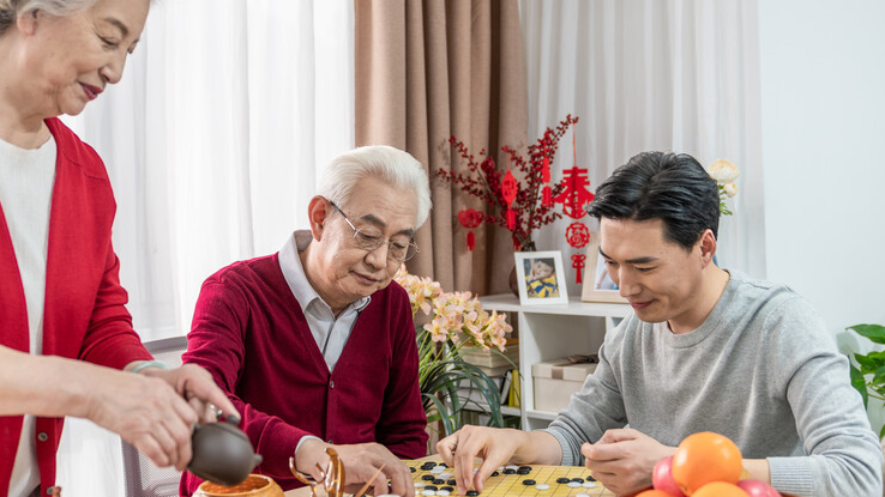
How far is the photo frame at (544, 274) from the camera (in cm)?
346.1
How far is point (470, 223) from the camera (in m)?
3.578
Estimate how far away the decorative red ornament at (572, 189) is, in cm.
350.2
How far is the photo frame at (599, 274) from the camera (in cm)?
336.1
